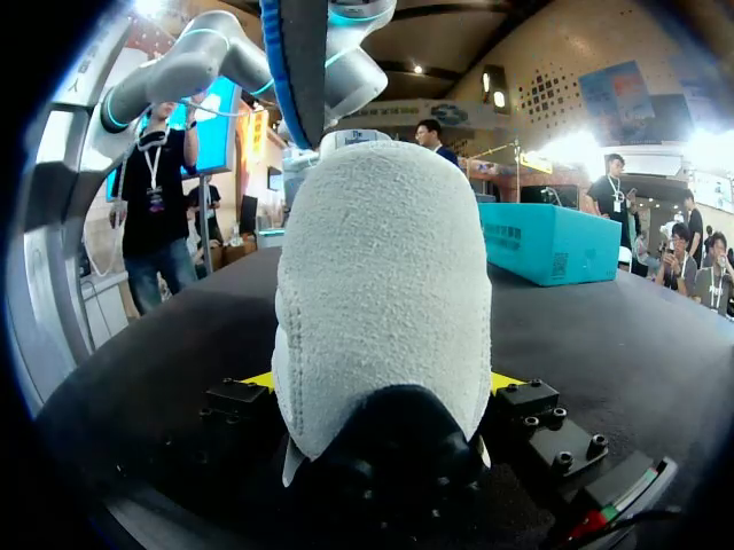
The estimated depth of pixel <267, 331> from the camera is 0.22 m.
Relative to the camera, pixel <392, 112> sits at a depth of 5.39 m.
The nearer to the camera, of pixel <583, 317> and pixel <546, 139>, is pixel <583, 317>.
In camera coordinates, pixel <533, 331> has a depth of 0.21 m.
Pixel <392, 112> and pixel <201, 224> sit about 6.17 m from each other.
As the crow flies, pixel <583, 317> to pixel <267, 331> is 0.37 m.
From the lens, pixel <260, 152> is about 4.02 m away.
From the viewpoint of this photo, pixel <201, 224> is 1.13 m away.
